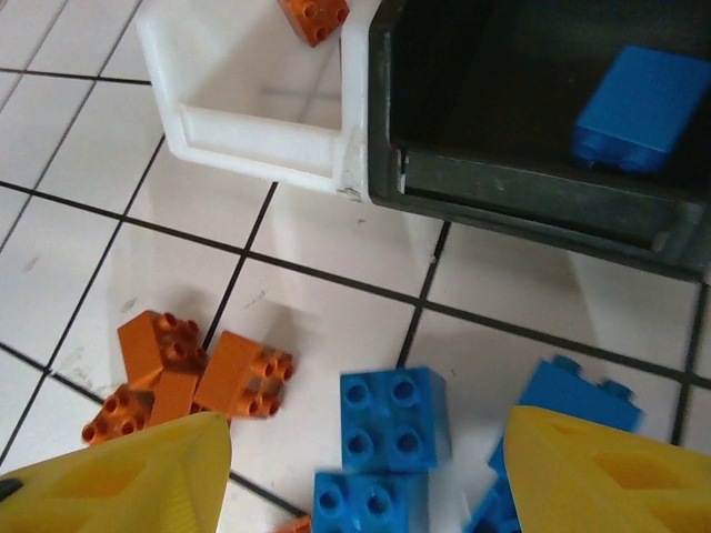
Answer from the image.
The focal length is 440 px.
> The gripper must shift which way to line up with the black bin located at (533, 194), left or right?
right
> The gripper must shift which way to line up with the blue four-stud brick located at (394, 416), left or right?
right
> How far forward until the jaws are level with the blue four-stud brick located at (394, 416) (centimetres)? Just the number.
3.9
